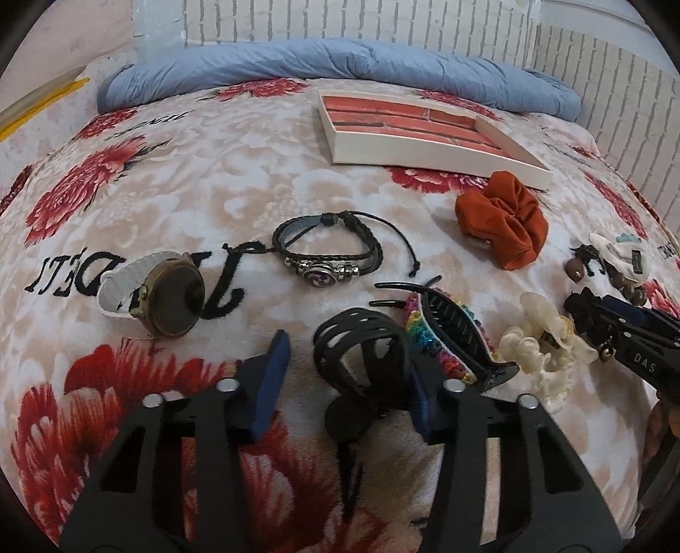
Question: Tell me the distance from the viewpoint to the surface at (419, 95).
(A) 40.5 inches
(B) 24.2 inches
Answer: (B) 24.2 inches

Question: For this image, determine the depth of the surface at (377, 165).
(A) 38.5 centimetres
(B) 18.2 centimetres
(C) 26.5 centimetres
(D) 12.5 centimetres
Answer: (C) 26.5 centimetres

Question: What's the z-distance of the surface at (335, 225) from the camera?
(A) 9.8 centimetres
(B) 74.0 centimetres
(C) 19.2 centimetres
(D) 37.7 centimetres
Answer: (C) 19.2 centimetres

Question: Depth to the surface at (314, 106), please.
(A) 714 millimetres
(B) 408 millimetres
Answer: (B) 408 millimetres

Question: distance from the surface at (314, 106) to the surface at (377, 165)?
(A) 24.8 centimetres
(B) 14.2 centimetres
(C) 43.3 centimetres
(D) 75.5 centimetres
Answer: (A) 24.8 centimetres

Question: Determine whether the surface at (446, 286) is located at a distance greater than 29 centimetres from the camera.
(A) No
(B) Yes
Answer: (A) No

